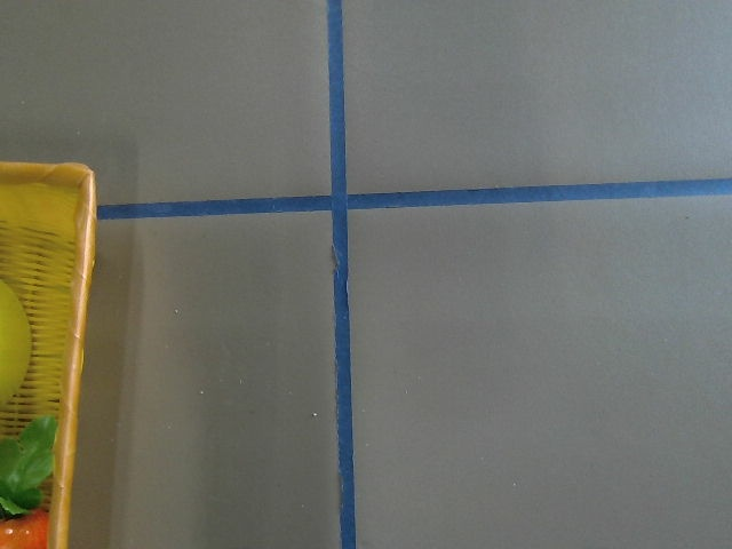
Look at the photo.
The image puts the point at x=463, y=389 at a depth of 347 mm.
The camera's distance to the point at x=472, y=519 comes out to 344 mm.
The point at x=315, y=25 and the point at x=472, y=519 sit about 346 mm from each other.
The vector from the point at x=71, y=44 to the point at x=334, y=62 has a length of 187 mm.
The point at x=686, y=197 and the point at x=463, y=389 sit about 191 mm from each other.
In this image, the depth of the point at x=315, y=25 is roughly 360 mm.
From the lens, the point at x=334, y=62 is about 359 mm away.
